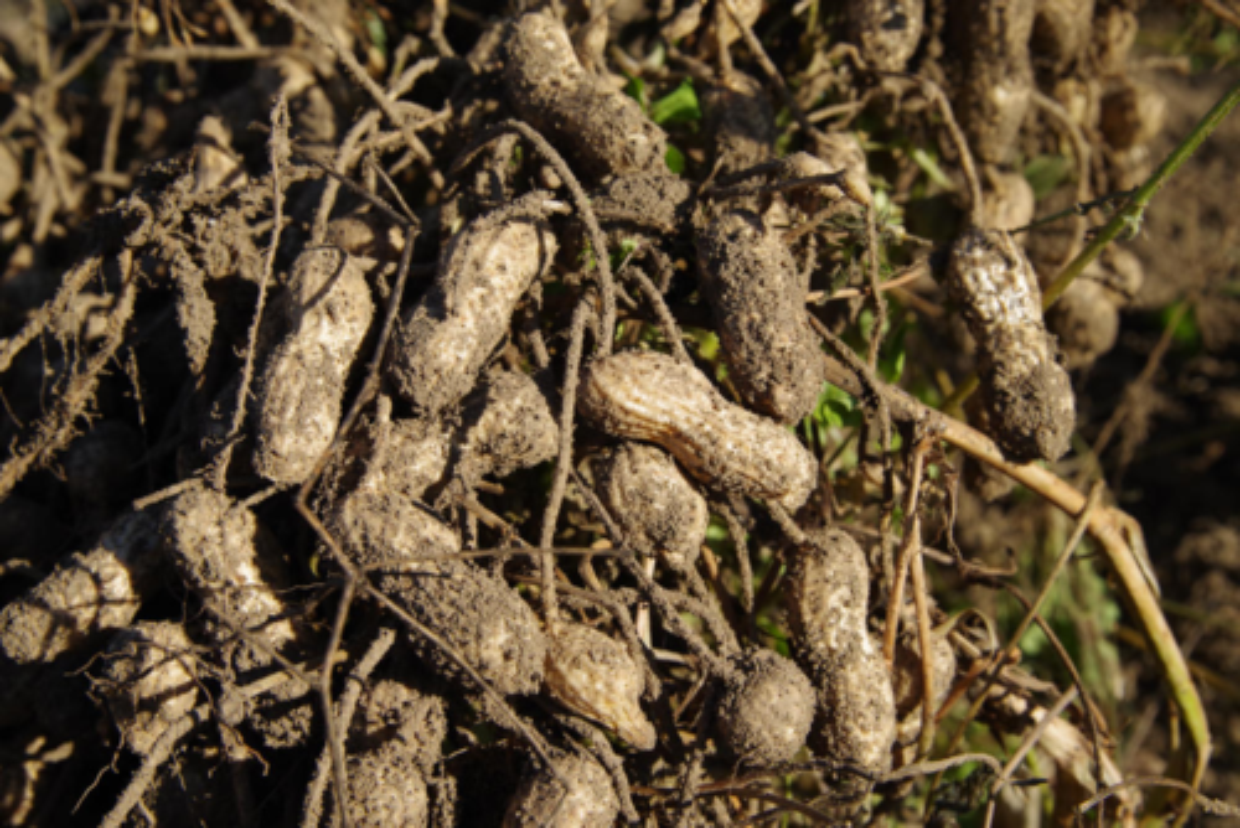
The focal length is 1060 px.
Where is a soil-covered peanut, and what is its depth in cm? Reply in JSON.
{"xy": [841, 650], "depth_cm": 16.4}
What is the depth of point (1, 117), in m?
0.226
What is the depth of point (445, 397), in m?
0.156
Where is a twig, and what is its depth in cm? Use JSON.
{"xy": [1102, 529], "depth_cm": 19.0}
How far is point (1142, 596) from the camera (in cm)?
19.2
